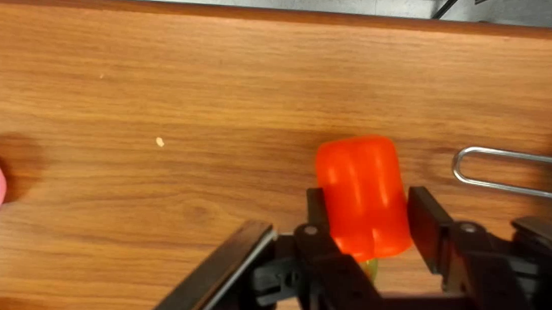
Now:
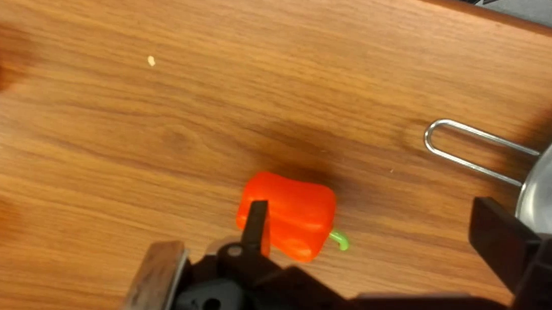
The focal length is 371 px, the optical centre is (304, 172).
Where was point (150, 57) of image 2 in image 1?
[158, 138]
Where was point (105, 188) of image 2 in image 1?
[135, 274]
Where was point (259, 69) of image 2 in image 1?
[269, 129]
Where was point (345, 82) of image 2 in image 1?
[358, 125]
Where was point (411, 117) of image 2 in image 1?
[432, 147]
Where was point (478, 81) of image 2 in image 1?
[496, 98]
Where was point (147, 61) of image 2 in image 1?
[156, 143]
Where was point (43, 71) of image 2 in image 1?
[55, 172]
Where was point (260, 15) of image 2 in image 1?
[260, 77]
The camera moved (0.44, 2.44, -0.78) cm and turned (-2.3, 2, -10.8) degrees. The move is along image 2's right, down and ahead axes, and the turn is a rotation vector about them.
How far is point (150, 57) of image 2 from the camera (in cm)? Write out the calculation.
Match in image 1: (158, 138)
Lens distortion: small
Corrected for the turn = (158, 138) rotated by (2.3, -2, 10.8) degrees = (153, 94)
Shift in y = 94 - 57 = 37 px
Pixels from centre = 94 - 172 = -78 px
Depth = (focal length * move down - pixels from centre * move ahead) / shift = (371 * 2.44 - (-78) * (-0.78)) / 37 = (905.24 - 60.84) / 37 = 844.4 / 37 = 22.8 cm
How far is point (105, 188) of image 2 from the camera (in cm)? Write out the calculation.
Match in image 1: (135, 274)
Lens distortion: small
Corrected for the turn = (135, 274) rotated by (2.3, -2, 10.8) degrees = (106, 225)
Shift in y = 225 - 188 = 37 px
Pixels from centre = 225 - 172 = 53 px
Depth = (focal length * move down - pixels from centre * move ahead) / shift = (371 * 2.44 - 53 * (-0.78)) / 37 = (905.24 - (-41.34)) / 37 = 946.58 / 37 = 25.6 cm
